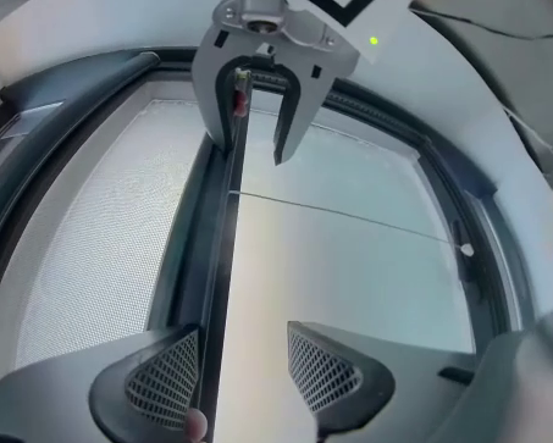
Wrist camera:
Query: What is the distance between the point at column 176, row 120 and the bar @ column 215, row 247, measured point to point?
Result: 34.5 cm.
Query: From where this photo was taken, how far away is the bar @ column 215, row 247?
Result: 12.6 cm.
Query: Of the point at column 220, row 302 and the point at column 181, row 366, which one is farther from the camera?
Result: The point at column 220, row 302.
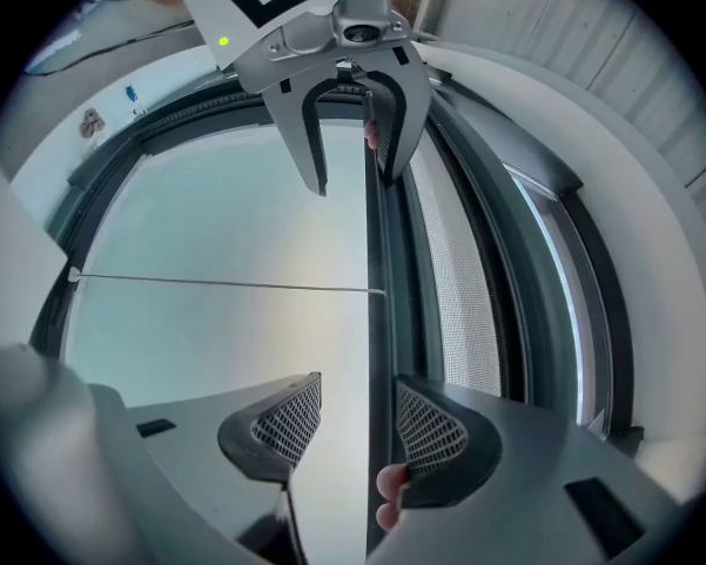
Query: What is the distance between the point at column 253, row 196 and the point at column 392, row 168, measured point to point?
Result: 20.7 cm.
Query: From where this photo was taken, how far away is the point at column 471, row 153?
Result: 15.1 cm.
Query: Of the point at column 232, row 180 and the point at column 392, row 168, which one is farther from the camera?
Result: The point at column 232, row 180.
